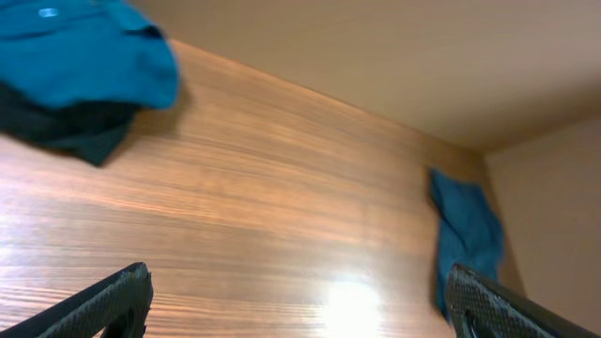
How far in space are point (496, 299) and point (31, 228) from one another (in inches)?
21.18

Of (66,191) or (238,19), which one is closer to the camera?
(66,191)

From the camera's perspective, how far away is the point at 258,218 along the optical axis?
0.576 meters

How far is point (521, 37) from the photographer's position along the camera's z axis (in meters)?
0.606

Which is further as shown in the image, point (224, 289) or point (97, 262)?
point (224, 289)

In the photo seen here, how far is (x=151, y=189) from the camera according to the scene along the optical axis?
0.506m

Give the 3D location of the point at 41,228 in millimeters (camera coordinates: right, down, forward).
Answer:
(-358, 81, 416)

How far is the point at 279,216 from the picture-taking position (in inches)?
23.56

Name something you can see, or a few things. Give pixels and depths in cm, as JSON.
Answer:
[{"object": "black garment", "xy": [66, 131], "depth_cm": 43.3}]

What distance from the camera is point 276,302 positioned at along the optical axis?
0.529 meters

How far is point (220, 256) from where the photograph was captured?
514 millimetres

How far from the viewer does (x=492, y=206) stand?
0.971 metres

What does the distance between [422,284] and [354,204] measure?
24.5cm

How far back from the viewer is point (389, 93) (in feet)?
2.562

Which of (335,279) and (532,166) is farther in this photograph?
(532,166)

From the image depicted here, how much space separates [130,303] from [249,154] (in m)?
0.546

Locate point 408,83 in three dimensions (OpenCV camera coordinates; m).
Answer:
(0.263, -0.212, 0.741)
